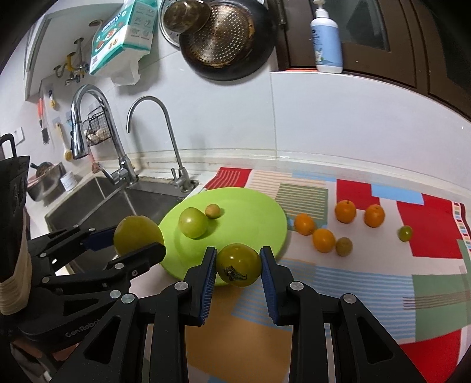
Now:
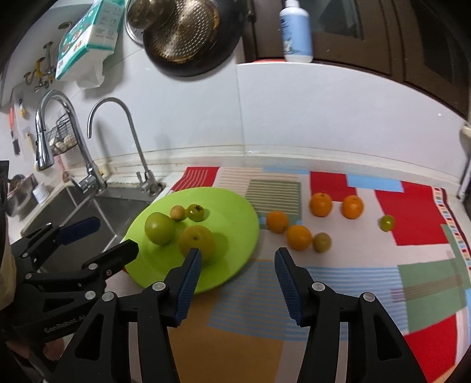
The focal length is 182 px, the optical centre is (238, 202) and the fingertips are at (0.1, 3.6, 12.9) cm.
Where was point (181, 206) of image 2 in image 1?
[217, 205]
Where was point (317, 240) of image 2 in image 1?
[339, 244]
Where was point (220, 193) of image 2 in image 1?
[251, 194]
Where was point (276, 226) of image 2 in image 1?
[302, 228]
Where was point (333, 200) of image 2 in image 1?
[357, 208]
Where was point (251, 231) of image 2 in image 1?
[279, 232]
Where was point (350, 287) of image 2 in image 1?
[365, 291]
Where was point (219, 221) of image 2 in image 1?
[250, 220]
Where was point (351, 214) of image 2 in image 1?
[372, 222]
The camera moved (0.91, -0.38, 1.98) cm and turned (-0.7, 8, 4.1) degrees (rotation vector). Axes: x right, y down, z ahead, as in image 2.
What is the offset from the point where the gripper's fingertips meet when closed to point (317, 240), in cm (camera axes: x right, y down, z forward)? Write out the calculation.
Same point in image 1: (339, 244)
Lens distortion: too large to triangulate
Depth by eye ≈ 22.3 cm
Right of the camera ≈ 10.6 cm
Down from the camera ≈ 5.1 cm
Offset = (right, down, depth) − fingertips = (10.6, 5.1, 22.3) − (0.1, 3.6, 12.9) = (10.5, 1.5, 9.4) cm
If I closed now, would that point be between the fingertips? no
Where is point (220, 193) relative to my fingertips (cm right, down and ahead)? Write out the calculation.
Same point in image 1: (251, 194)
Lens distortion: small
Without the rotation = (251, 194) rotated by (0.7, -8, -4.1) degrees = (225, 192)
Parallax in x = 225 − 220 = 5 px, too small to triangulate
Depth by eye ≈ 33.3 cm
Right of the camera = (x − centre x) × depth / focal length = (220 − 238) × 33.3 / 182 = -3.3 cm
Down from the camera = (y − centre y) × depth / focal length = (193 − 202) × 33.3 / 182 = -1.6 cm
Offset = (right, down, depth) − fingertips = (-3.3, -1.6, 33.3) − (0.1, 3.6, 12.9) = (-3.4, -5.2, 20.4) cm
If I closed now, would that point be between the fingertips? no
